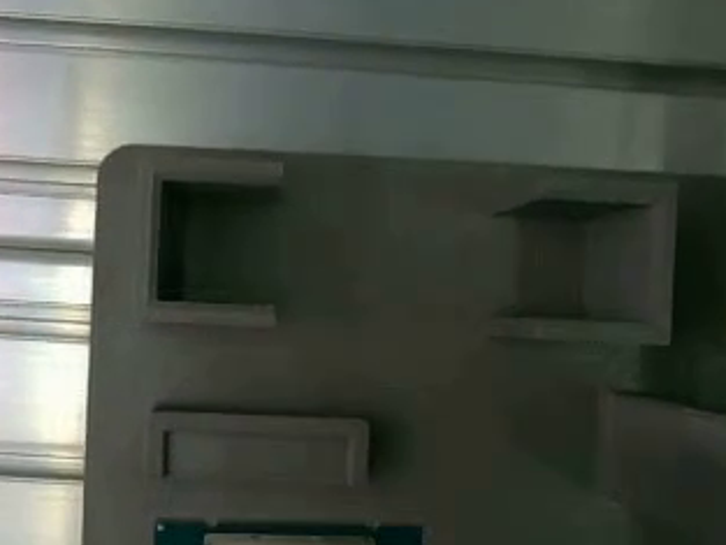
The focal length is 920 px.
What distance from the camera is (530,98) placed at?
0.878 ft

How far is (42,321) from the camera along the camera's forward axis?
0.805 feet

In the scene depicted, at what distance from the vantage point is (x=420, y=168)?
0.843 ft

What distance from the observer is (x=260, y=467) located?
23.6 cm

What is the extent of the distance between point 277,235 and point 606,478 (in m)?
0.11

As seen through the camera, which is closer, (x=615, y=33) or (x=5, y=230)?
(x=5, y=230)

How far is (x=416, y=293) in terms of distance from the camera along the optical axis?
25.5cm

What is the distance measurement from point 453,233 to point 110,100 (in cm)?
10.1

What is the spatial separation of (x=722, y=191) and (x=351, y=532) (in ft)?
0.55

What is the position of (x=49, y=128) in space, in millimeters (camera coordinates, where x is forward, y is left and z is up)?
(246, 86, 40)

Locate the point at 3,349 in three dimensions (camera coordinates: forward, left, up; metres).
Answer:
(0.242, 0.099, -0.021)

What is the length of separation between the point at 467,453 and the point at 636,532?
53 millimetres

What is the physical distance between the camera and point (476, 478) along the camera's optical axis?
0.26 meters

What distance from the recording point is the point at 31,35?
247mm

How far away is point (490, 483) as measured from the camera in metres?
0.26

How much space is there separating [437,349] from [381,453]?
32 millimetres

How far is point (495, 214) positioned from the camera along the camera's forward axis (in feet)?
0.84

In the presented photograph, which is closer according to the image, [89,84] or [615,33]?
[89,84]

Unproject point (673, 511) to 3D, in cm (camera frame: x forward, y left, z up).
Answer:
(22.8, -7.3, -5.7)

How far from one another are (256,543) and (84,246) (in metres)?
0.13

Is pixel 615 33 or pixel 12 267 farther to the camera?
pixel 615 33
